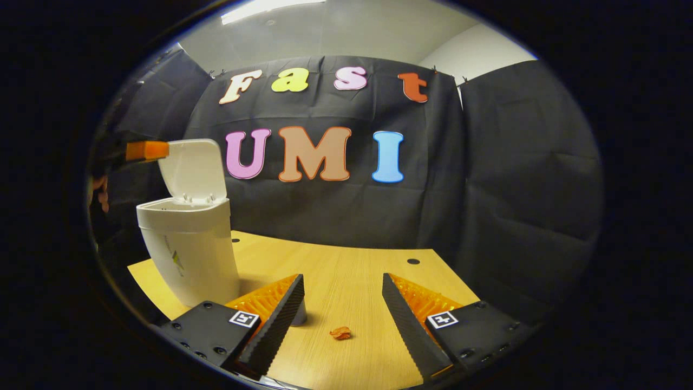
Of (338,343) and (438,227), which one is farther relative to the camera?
(438,227)

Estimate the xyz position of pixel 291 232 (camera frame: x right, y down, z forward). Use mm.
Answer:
(-267, 116, 896)

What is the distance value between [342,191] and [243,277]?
0.613 meters

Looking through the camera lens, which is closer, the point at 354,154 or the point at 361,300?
the point at 361,300

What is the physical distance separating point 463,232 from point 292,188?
3.304 ft

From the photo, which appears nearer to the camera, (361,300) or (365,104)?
(361,300)

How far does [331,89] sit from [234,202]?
91.2 centimetres

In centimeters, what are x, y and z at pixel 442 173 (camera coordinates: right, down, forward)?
(54.8, -24.1, 84.6)

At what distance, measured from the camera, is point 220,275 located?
10.78 inches

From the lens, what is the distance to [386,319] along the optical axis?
32.8cm

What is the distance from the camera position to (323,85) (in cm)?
78.1

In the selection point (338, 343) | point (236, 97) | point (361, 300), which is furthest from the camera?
point (236, 97)

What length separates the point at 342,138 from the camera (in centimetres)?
81.8

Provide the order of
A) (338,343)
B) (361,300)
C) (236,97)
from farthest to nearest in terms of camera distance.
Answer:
1. (236,97)
2. (361,300)
3. (338,343)

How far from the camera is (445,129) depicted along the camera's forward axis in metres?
0.825

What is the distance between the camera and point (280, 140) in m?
0.812

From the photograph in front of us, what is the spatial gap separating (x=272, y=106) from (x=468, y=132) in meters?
1.205

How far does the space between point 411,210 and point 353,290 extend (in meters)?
0.584

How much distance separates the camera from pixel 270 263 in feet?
1.908

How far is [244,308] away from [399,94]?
3.919ft

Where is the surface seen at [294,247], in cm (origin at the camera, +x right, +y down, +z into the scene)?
(-21.5, 17.6, 76.2)

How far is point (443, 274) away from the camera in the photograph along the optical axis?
526mm

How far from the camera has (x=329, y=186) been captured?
0.856m
